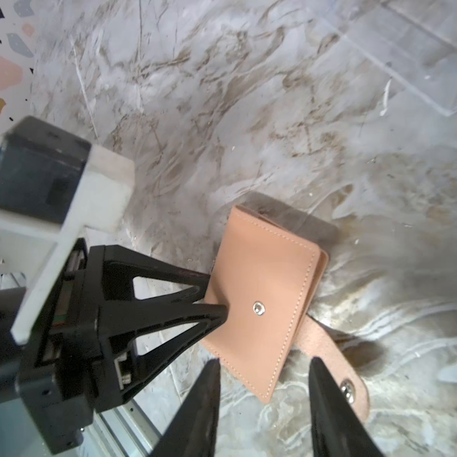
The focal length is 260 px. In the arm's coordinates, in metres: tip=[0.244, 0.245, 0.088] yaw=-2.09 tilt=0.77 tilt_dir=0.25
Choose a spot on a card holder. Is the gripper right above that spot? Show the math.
Card holder: pixel (269, 284)
Where the gripper would land: (336, 322)
Offset right in the picture ≈ -0.038 m
Offset up in the picture ≈ 0.021 m
Picture right, in the arm's axes = (cos(yaw), sin(yaw)) = (cos(-2.09), sin(-2.09)) = (-0.496, -0.868)
Picture up, in the arm's axes = (-sin(yaw), cos(yaw)) = (0.868, -0.496)
Move = offset right * picture right + offset up * picture up = -0.038 * (-0.496, -0.868) + 0.021 * (0.868, -0.496) = (0.037, 0.023) m
New position = tip + move = (0.244, 0.245) + (0.037, 0.023) = (0.281, 0.268) m
Length of the move = sqrt(0.037^2 + 0.023^2) = 0.044 m
Lined up (within 0.02 m)? 0.044 >= 0.02, so no
